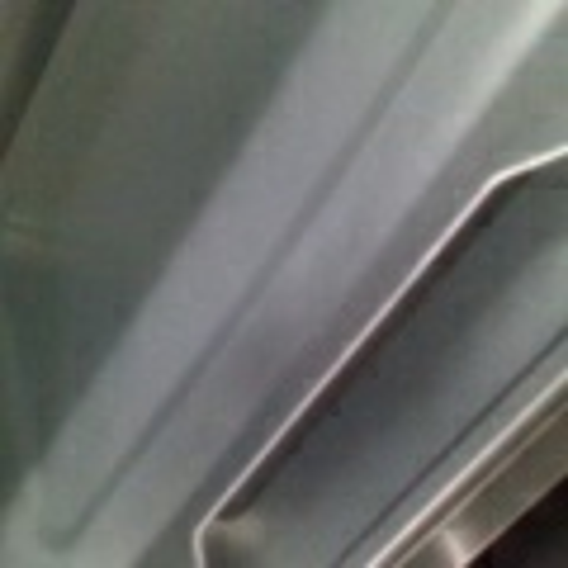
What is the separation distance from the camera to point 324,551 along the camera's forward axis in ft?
0.651

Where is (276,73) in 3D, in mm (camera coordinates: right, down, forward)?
(-7, -50, 156)

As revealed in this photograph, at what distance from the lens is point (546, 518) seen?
6.42 inches

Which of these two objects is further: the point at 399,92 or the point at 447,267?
the point at 447,267

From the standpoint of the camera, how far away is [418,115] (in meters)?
0.124

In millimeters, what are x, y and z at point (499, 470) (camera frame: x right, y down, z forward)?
(44, 38, 165)

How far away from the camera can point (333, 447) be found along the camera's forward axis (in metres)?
0.201

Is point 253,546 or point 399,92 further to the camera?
point 253,546

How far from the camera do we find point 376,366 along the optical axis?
19.3 centimetres

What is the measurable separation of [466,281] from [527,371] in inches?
1.11

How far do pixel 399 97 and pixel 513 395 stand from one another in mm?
74

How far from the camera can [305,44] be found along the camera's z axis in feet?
0.493

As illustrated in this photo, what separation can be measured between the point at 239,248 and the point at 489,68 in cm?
6.5

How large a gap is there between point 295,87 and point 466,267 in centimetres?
6.2

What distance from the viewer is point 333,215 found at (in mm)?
136

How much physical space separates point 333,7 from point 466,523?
118mm

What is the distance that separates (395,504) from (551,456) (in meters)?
0.044

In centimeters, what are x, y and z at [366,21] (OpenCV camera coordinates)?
(1.1, -5.4, 13.8)

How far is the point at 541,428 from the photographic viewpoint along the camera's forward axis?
0.159 metres

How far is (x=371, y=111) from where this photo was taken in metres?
0.133

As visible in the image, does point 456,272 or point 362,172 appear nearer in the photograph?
point 362,172
